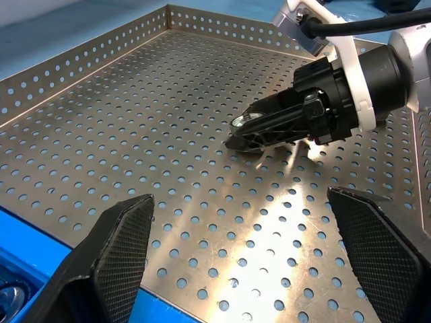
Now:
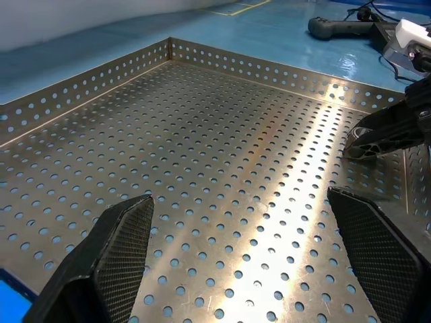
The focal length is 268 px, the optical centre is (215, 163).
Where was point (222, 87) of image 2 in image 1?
[221, 57]
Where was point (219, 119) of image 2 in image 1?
[220, 90]
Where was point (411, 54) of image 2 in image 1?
moved
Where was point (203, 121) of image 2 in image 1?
[203, 93]
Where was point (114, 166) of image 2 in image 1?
[115, 143]
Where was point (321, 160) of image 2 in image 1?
hidden
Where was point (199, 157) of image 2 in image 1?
[202, 130]
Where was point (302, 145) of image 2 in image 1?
hidden
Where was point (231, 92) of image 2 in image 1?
[231, 62]
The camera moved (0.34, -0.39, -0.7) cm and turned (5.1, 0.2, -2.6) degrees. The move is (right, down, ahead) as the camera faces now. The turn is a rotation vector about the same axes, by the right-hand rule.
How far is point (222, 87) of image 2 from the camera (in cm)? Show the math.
Same point in image 1: (221, 57)
Lens distortion: small
Without the rotation = (221, 57) rotated by (-5.1, -0.2, 2.6) degrees = (224, 84)
Parallax in y = 84 - 87 = -3 px, too small to triangulate
Estimated depth ≈ 43.8 cm
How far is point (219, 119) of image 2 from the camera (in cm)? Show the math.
Same point in image 1: (220, 90)
Lens distortion: small
Without the rotation = (220, 90) rotated by (-5.1, -0.2, 2.6) degrees = (222, 115)
Parallax in y = 115 - 119 = -4 px, too small to triangulate
Estimated depth ≈ 36.7 cm
